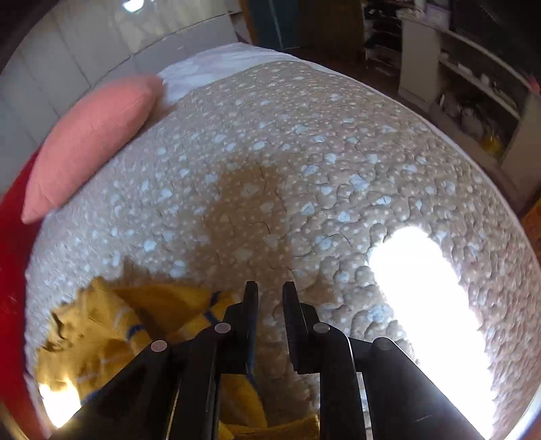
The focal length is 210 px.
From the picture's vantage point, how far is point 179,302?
0.141 metres

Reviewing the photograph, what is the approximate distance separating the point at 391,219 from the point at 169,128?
342 millimetres

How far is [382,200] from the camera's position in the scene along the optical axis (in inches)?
5.86

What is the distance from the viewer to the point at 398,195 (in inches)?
5.81

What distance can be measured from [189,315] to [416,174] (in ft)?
0.748

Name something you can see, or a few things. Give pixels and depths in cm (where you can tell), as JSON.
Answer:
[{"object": "quilt", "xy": [304, 152], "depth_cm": 19.1}, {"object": "garment", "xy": [112, 325]}]

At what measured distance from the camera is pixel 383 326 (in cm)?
11.0

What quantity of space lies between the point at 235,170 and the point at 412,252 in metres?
0.175

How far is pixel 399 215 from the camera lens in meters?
0.140

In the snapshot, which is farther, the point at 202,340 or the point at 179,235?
the point at 179,235

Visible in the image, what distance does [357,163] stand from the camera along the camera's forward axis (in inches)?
6.71

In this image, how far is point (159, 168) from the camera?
0.780ft

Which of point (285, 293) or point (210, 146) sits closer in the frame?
point (285, 293)

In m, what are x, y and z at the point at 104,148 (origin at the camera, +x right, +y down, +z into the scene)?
(-0.292, -0.154, 0.267)

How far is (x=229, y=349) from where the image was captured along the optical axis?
0.072 metres

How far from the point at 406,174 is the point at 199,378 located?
20.7 centimetres

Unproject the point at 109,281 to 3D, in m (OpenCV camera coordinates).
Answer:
(-0.176, 0.054, 0.180)
